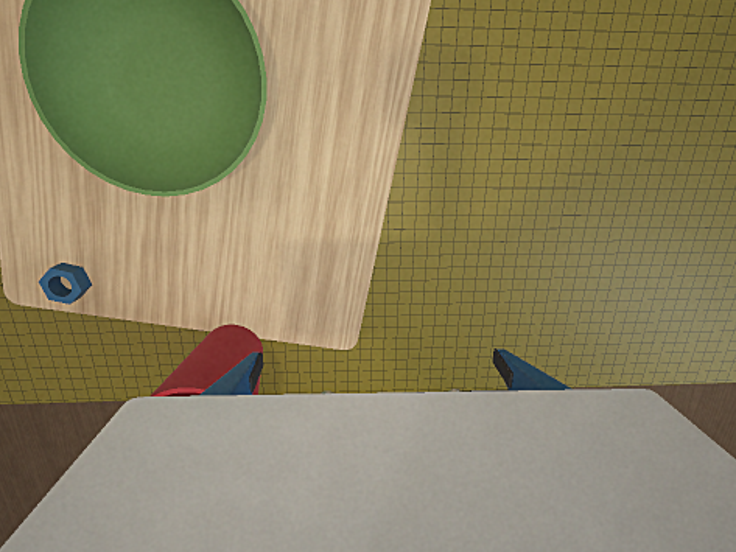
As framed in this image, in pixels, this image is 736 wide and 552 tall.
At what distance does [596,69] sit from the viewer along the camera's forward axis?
0.27m

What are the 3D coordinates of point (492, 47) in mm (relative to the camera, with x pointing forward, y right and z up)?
(260, 83, 154)

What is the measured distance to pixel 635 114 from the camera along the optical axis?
0.929 feet

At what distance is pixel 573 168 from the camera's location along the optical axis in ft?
0.96

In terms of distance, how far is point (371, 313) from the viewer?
1.052 ft

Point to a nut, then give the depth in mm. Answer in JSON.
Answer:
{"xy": [59, 288], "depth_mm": 287}

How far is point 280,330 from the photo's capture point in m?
0.32

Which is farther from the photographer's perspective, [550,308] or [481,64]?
[550,308]

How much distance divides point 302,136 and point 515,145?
0.505 ft

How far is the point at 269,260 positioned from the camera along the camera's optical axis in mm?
298

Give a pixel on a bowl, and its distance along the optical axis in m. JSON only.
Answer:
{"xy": [143, 75], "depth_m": 0.245}

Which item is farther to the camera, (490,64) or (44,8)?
(490,64)

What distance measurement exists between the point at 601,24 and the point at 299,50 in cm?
20.3

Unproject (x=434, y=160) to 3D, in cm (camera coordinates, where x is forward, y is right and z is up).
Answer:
(28.3, 4.8, 8.4)

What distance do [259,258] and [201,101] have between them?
0.11 meters

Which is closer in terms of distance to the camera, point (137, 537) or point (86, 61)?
point (137, 537)

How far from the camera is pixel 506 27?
0.26 metres

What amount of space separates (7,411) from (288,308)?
117.7 cm

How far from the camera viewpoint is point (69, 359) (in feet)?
1.03
